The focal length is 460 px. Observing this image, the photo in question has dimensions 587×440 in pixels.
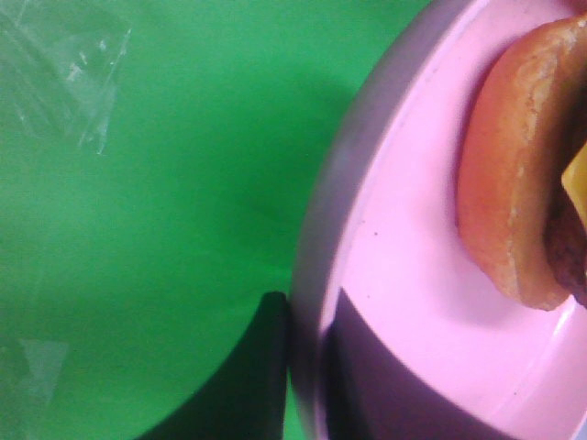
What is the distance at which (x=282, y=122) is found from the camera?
254 mm

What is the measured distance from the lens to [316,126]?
0.886ft

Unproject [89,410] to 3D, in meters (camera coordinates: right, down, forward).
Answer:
(-0.100, 0.101, 0.226)

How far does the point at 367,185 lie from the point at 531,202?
0.079 metres

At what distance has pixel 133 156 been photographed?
20.6 cm

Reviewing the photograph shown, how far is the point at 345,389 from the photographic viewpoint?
0.257 ft

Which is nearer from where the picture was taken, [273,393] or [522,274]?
[273,393]

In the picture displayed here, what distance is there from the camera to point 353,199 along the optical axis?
0.296 ft

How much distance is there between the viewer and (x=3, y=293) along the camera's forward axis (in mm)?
187

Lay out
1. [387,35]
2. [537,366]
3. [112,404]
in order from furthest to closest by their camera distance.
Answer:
1. [387,35]
2. [112,404]
3. [537,366]

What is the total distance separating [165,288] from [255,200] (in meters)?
0.067

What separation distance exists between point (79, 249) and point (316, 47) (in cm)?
16.0

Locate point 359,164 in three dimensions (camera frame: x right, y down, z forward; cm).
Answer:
(1.3, -0.8, 9.2)

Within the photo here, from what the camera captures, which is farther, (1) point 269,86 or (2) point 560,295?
(1) point 269,86

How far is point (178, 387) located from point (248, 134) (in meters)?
0.145

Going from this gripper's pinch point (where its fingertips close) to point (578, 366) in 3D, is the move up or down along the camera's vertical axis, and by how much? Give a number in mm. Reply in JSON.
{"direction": "down", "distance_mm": 34}

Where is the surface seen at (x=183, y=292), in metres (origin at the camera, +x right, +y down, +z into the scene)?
(-0.058, 0.047, 0.241)

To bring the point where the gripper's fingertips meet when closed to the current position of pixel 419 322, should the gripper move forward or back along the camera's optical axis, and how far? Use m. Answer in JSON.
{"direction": "forward", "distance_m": 0.031}

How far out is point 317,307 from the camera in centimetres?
9.6

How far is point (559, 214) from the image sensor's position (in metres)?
0.145

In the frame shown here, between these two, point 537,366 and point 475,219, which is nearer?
point 475,219

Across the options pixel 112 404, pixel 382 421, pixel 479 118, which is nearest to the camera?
pixel 382 421

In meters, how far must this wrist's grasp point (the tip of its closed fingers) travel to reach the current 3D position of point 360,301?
0.023

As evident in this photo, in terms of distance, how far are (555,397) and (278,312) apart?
5.74 inches

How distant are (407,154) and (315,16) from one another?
14.8cm

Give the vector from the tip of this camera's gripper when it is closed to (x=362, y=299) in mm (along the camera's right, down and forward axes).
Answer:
(20, -4, 12)

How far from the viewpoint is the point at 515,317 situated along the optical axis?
17.8 cm
